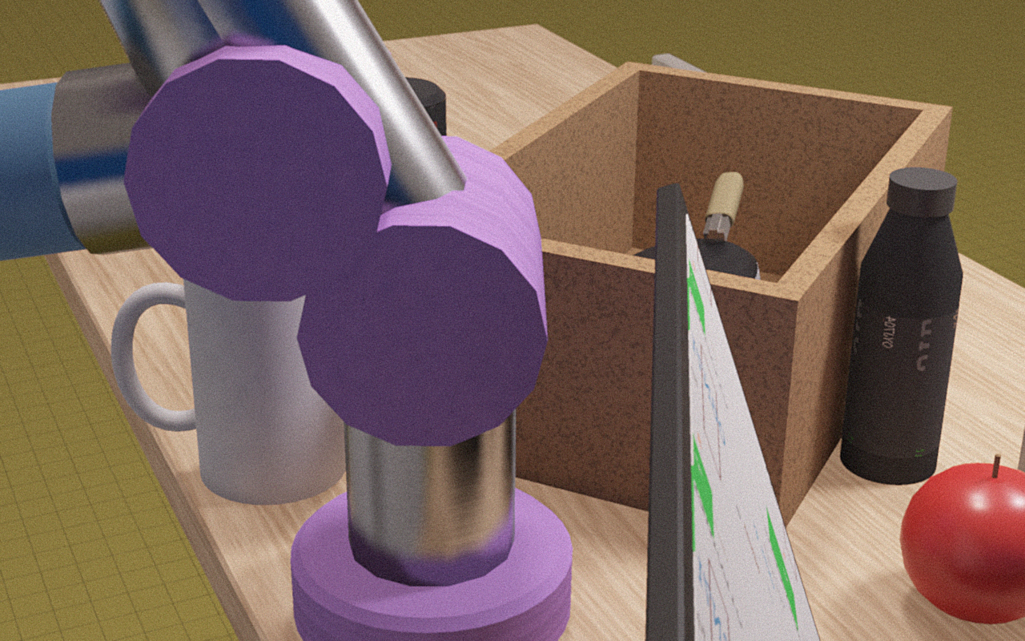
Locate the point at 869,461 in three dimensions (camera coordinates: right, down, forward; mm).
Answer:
(170, 67, 759)

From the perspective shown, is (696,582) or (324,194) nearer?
(696,582)

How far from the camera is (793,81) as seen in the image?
12.830 ft

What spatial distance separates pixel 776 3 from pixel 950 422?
156.17 inches

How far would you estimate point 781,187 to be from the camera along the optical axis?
95.6 centimetres

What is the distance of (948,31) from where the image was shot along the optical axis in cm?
435.2

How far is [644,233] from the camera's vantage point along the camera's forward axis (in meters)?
1.010

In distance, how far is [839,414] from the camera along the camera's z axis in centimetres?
78.5

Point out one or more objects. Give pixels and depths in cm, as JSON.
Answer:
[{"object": "plug", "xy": [722, 207], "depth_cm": 87.7}, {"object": "bottle", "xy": [904, 333], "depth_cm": 72.6}]

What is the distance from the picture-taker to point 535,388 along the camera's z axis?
0.738 meters

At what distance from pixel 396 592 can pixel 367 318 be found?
0.402ft

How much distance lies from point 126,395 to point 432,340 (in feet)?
0.795

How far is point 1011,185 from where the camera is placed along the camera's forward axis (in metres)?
3.251

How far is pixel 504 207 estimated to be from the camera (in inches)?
22.98

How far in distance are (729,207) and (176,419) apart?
32.4 centimetres

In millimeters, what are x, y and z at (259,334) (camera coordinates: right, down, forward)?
(-112, 6, 701)

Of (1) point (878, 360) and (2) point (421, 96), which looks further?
(2) point (421, 96)

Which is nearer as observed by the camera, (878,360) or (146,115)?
(146,115)
